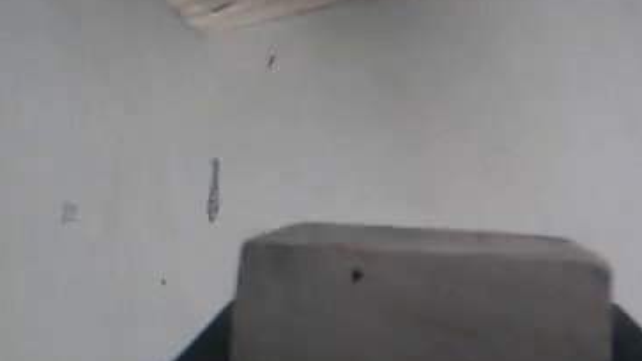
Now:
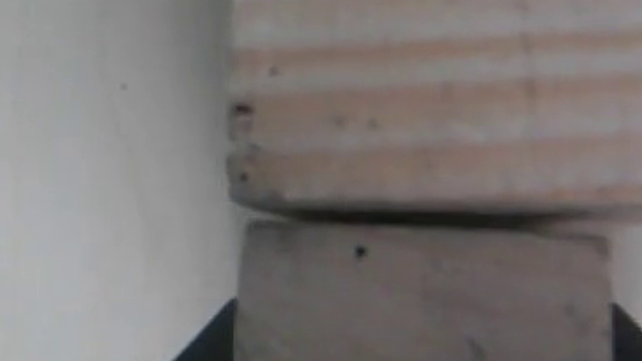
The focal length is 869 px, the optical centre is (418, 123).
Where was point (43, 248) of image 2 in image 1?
[44, 110]
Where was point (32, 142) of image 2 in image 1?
[22, 46]
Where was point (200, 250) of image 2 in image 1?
[147, 84]
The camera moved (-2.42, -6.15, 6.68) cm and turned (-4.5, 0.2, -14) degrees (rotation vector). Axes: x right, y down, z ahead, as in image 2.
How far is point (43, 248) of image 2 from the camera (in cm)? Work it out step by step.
Same point in image 1: (44, 110)
Lens distortion: small
With the camera's turn undone = (44, 110) rotated by (4.5, -0.2, 14) degrees = (60, -49)
Shift in y = -49 - 248 = -297 px
Pixels from centre = -49 - 123 = -172 px
Depth = (focal length · move down - pixels from centre · move ahead) / shift = (869 · (-6.15) - (-172) · 6.68) / (-297) = (-5344.35 - (-1148.96)) / (-297) = -4195.39 / (-297) = 14.1 cm
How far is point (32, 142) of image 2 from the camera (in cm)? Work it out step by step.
Same point in image 1: (22, 46)
Lens distortion: small
With the camera's turn undone = (22, 46) rotated by (4.5, -0.2, 14) degrees = (52, -119)
Shift in y = -119 - 142 = -261 px
Pixels from centre = -119 - 123 = -242 px
Depth = (focal length · move down - pixels from centre · move ahead) / shift = (869 · (-6.15) - (-242) · 6.68) / (-261) = (-5344.35 - (-1616.56)) / (-261) = -3727.79 / (-261) = 14.3 cm
